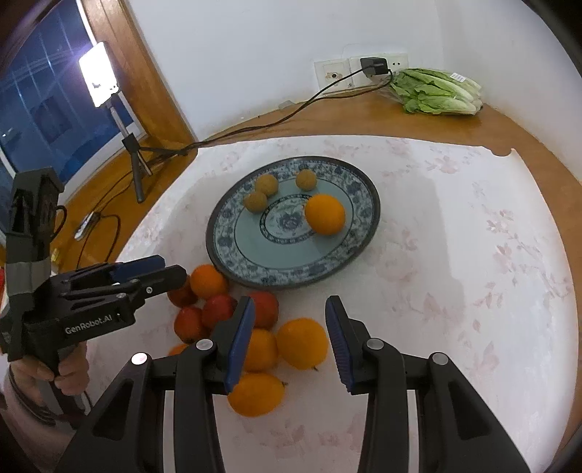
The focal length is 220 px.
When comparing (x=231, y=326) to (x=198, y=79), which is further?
(x=198, y=79)

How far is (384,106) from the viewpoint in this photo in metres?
0.363

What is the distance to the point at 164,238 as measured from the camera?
273mm

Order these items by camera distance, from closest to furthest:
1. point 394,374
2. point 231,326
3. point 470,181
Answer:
point 394,374, point 231,326, point 470,181

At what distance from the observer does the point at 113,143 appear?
1.520 feet

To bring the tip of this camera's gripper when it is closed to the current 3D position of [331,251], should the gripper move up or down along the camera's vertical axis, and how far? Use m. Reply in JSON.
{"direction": "up", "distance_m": 0.030}

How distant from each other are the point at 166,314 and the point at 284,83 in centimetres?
51.8

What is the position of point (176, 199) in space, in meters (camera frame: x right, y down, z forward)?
(-0.185, -0.072, 0.324)

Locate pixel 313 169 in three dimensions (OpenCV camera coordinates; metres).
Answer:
(0.027, -0.090, 0.257)

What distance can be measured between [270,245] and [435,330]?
162 millimetres

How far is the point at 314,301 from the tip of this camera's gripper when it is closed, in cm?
4.7

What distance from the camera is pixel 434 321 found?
13.3cm

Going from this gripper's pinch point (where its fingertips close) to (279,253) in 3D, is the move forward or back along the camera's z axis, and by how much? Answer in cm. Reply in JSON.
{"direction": "forward", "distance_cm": 7.4}

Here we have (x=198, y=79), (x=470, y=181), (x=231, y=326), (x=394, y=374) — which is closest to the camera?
(x=394, y=374)

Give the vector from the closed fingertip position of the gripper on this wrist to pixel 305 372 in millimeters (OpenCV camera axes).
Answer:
(9, 55, 12)

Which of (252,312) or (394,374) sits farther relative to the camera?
(252,312)

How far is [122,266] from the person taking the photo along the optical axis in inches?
6.55

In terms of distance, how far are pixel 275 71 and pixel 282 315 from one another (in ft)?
1.669

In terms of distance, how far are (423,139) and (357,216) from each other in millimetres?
203

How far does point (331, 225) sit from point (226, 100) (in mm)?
444

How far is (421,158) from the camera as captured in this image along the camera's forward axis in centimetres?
23.4

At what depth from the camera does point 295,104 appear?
46.3cm

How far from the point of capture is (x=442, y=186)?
0.655 feet

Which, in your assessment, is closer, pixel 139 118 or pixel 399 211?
pixel 399 211

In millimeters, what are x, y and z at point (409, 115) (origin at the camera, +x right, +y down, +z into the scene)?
(220, -238, 323)

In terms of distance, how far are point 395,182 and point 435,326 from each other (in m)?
0.159

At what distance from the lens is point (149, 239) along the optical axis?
0.284m
